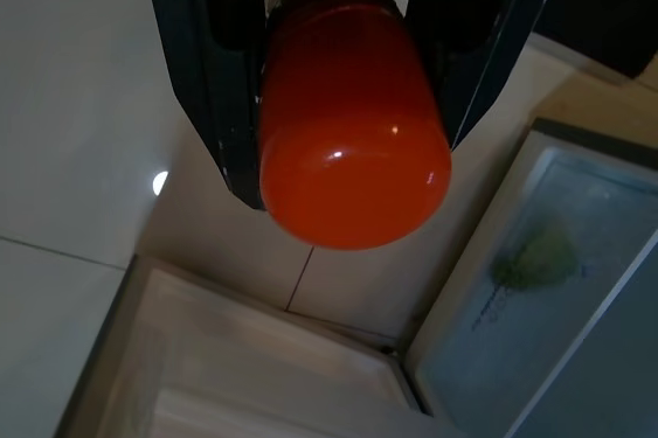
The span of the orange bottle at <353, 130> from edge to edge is 1 inch.
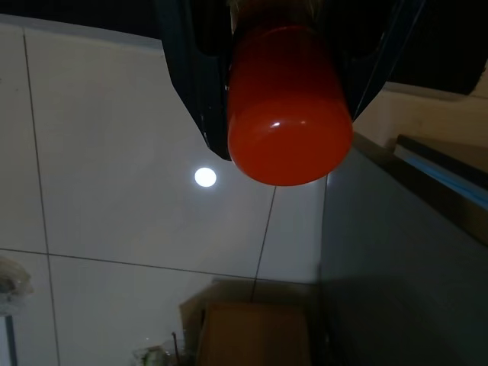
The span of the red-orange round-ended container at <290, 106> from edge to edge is 1 inch.
